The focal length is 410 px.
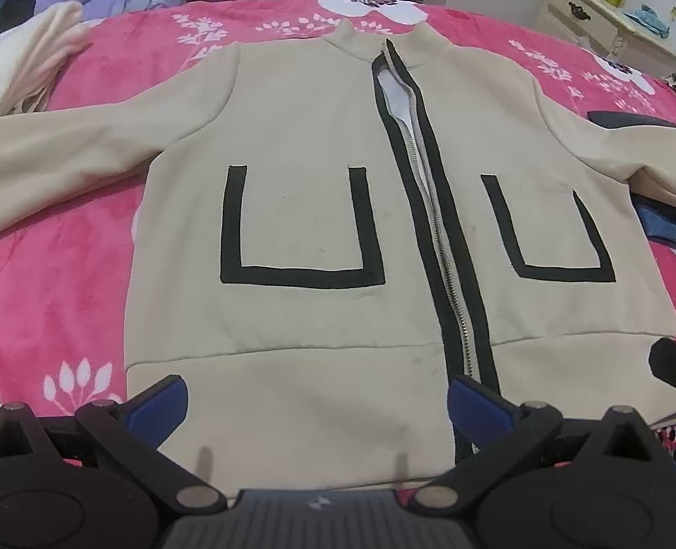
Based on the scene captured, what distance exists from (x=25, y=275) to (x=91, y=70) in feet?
1.18

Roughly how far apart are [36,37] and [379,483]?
625mm

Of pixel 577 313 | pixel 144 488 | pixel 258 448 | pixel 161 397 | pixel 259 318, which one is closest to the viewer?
pixel 144 488

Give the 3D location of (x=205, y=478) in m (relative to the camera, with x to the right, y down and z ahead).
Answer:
(-0.078, 0.122, 0.212)

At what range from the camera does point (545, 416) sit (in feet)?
0.28

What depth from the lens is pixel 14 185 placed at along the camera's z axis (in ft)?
0.98

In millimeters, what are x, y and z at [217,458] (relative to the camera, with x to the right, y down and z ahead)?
(-72, 111, 218)

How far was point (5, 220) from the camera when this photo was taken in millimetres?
284

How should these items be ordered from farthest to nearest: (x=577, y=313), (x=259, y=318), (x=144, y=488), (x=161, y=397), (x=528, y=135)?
(x=528, y=135) > (x=577, y=313) > (x=259, y=318) > (x=161, y=397) > (x=144, y=488)

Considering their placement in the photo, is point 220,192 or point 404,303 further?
point 220,192

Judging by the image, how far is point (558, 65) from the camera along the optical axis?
0.61 meters

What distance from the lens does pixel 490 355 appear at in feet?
0.89

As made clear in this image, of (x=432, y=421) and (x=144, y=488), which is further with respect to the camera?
(x=432, y=421)

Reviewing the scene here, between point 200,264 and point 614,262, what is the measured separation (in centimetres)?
38.0

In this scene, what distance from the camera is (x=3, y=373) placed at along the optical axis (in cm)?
21.7

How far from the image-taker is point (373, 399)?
24.8 centimetres

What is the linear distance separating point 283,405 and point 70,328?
174 millimetres

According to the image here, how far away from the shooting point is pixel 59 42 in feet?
1.35

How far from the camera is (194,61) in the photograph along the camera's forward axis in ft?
1.56

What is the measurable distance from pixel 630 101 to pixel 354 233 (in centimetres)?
73.1

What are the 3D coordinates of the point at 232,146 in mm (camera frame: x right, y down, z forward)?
(-98, -120, 358)

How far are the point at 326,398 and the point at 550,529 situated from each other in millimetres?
206

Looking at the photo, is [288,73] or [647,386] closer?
[647,386]
